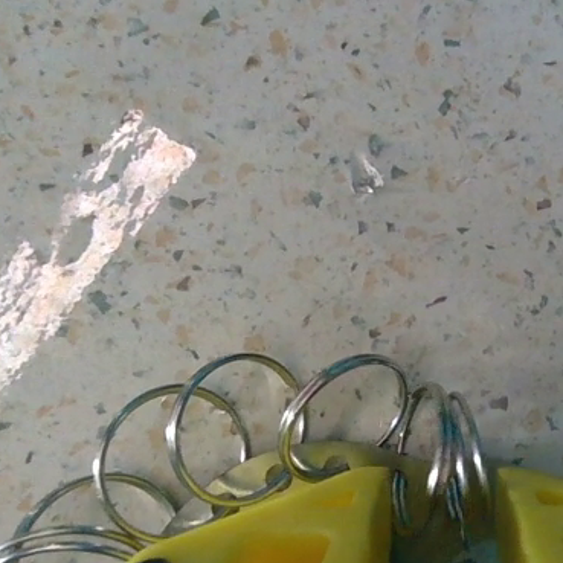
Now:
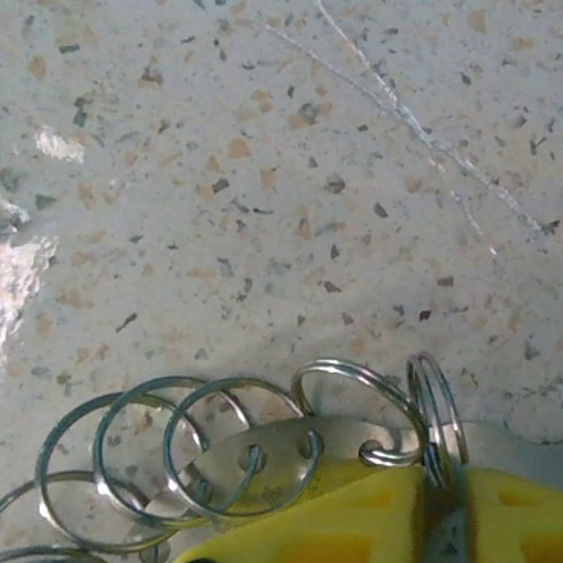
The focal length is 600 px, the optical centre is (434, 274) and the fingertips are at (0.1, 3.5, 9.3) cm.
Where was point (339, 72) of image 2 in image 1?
out of view
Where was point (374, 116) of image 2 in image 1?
out of view
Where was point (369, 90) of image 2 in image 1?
out of view
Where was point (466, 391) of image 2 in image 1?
out of view
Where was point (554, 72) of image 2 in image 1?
out of view
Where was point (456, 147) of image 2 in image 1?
out of view
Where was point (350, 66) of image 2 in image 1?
out of view
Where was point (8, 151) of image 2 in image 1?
[380, 120]
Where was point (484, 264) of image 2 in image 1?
out of view
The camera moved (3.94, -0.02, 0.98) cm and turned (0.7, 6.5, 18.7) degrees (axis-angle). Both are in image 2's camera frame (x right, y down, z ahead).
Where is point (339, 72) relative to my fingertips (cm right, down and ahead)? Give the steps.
Same point in image 1: out of view, so can't triangulate
Estimated depth ≈ 11.1 cm
Right of the camera = (x − centre x) × depth ÷ focal length = (339 − 434) × 11.1 ÷ 600 = -1.8 cm
Down from the camera = (y − centre y) × depth ÷ focal length = (72 − 274) × 11.1 ÷ 600 = -3.7 cm
From the fingertips = (right, down, depth) − fingertips = (-1.8, -3.7, 11.1) − (0.1, 3.5, 9.3) = (-1.9, -7.2, 1.8) cm
If I closed now, would that point be between the fingertips? no
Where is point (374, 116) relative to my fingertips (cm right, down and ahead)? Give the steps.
Same point in image 1: out of view, so can't triangulate
Estimated depth ≈ 11.1 cm
Right of the camera = (x − centre x) × depth ÷ focal length = (374 − 434) × 11.1 ÷ 600 = -1.1 cm
Down from the camera = (y − centre y) × depth ÷ focal length = (116 − 274) × 11.1 ÷ 600 = -2.9 cm
From the fingertips = (right, down, depth) − fingertips = (-1.1, -2.9, 11.1) − (0.1, 3.5, 9.3) = (-1.2, -6.4, 1.8) cm
If I closed now, would that point be between the fingertips? no
